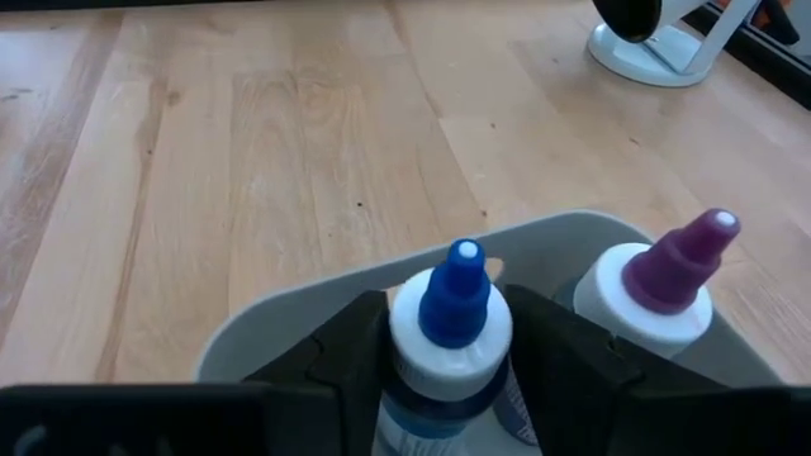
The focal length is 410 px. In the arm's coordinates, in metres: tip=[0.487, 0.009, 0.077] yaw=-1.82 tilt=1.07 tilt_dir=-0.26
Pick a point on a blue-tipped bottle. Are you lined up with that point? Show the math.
Blue-tipped bottle: pixel (453, 316)
Where the gripper would land if it went straight down: (428, 405)
Error right in the picture ~ -0.002 m
Error up in the picture ~ -0.017 m (as if seen from straight overhead; perspective puts the point's pixel above the landing spot)
Picture right, in the arm's axes = (cos(yaw), sin(yaw)) = (cos(-1.82), sin(-1.82)) = (-0.247, -0.969)
Picture up, in the arm's axes = (-sin(yaw), cos(yaw)) = (0.969, -0.247)
Move = error right * picture right + error up * picture up = -0.002 * (-0.247, -0.969) + (-0.017) * (0.969, -0.247) = (-0.016, 0.006) m
Goal = tip + move = (0.487, 0.009) + (-0.016, 0.006) = (0.471, 0.015) m
Length of the move = sqrt((-0.016)**2 + 0.006**2) = 0.017 m
Lined up (within 0.02 m)? 0.017 < 0.02, so yes
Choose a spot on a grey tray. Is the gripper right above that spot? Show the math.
Grey tray: pixel (274, 322)
Where the gripper would land if it went straight down: (428, 405)
Error right in the picture ~ -0.047 m
Error up in the picture ~ -0.004 m
Picture right, in the arm's axes = (cos(yaw), sin(yaw)) = (cos(-1.82), sin(-1.82)) = (-0.247, -0.969)
Picture up, in the arm's axes = (-sin(yaw), cos(yaw)) = (0.969, -0.247)
Move = error right * picture right + error up * picture up = -0.047 * (-0.247, -0.969) + (-0.004) * (0.969, -0.247) = (0.008, 0.047) m
Goal = tip + move = (0.487, 0.009) + (0.008, 0.047) = (0.495, 0.056) m
Length of the move = sqrt(0.008**2 + 0.047**2) = 0.048 m
Lined up (within 0.02 m)? 0.048 >= 0.02, so no
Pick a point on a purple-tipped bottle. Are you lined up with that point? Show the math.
Purple-tipped bottle: pixel (665, 285)
Where the gripper would land if it went straight down: (428, 405)
Error right in the picture ~ 0.044 m
Error up in the picture ~ -0.010 m (as if seen from straight overhead; perspective puts the point's pixel above the landing spot)
Picture right, in the arm's axes = (cos(yaw), sin(yaw)) = (cos(-1.82), sin(-1.82)) = (-0.247, -0.969)
Picture up, in the arm's axes = (-sin(yaw), cos(yaw)) = (0.969, -0.247)
Move = error right * picture right + error up * picture up = 0.044 * (-0.247, -0.969) + (-0.010) * (0.969, -0.247) = (-0.021, -0.040) m
Goal = tip + move = (0.487, 0.009) + (-0.021, -0.040) = (0.466, -0.031) m
Length of the move = sqrt((-0.021)**2 + (-0.040)**2) = 0.045 m
Lined up (within 0.02 m)? 0.045 >= 0.02, so no
